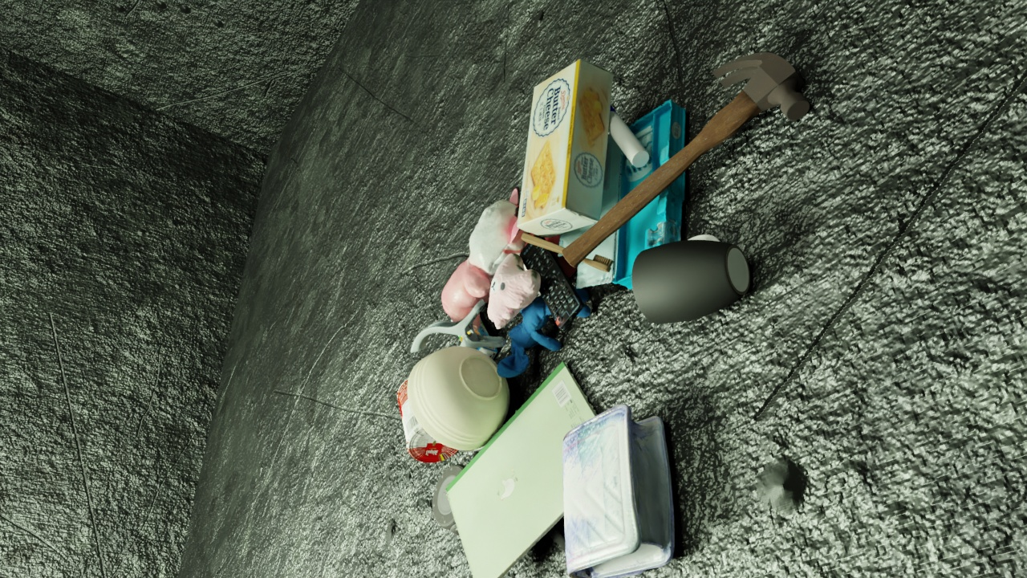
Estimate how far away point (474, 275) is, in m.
1.084
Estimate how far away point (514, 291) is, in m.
0.952
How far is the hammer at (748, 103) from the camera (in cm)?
83.9
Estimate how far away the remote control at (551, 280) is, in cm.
96.5
